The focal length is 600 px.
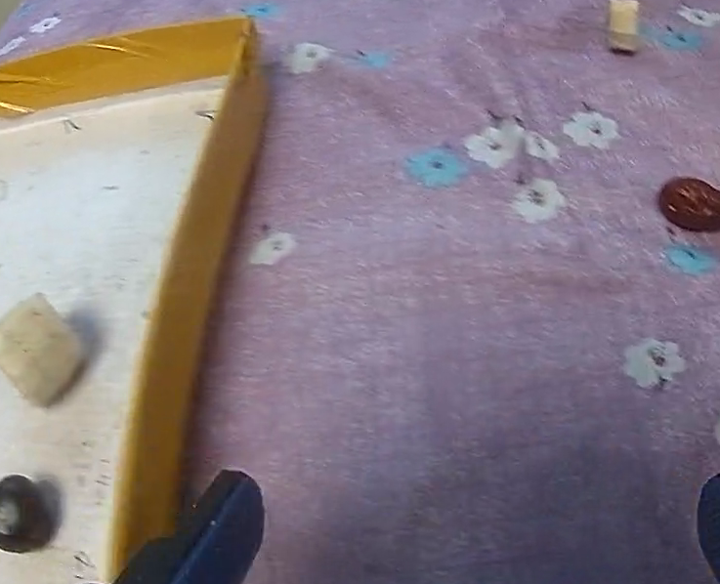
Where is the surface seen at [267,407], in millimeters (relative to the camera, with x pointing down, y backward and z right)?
(37, -193, -31)

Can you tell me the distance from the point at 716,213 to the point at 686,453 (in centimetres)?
9.3

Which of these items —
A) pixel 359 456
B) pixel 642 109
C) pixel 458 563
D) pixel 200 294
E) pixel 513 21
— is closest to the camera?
pixel 458 563

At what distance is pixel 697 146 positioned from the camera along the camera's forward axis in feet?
0.72

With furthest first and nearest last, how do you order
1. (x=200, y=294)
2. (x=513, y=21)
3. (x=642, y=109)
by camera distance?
(x=513, y=21), (x=642, y=109), (x=200, y=294)

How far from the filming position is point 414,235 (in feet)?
0.72

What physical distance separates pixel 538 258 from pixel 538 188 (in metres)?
0.03

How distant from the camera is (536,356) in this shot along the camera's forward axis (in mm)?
184

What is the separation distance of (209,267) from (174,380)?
1.86 inches

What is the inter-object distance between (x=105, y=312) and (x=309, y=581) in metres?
0.13

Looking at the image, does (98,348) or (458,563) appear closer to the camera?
(458,563)

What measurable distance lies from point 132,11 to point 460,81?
267 millimetres

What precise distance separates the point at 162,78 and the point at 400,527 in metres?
0.25

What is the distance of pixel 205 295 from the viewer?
20.5cm

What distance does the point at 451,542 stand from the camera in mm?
158

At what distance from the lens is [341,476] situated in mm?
176

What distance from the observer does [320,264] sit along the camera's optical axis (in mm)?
221

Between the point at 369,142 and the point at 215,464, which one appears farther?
the point at 369,142

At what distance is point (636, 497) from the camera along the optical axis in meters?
0.15

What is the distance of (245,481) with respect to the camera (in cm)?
10.8

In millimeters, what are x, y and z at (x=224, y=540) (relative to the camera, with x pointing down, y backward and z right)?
(42, -95, -25)

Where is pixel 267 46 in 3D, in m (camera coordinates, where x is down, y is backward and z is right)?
(-0.134, -0.312, -0.056)

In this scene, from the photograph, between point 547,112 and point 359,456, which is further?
point 547,112
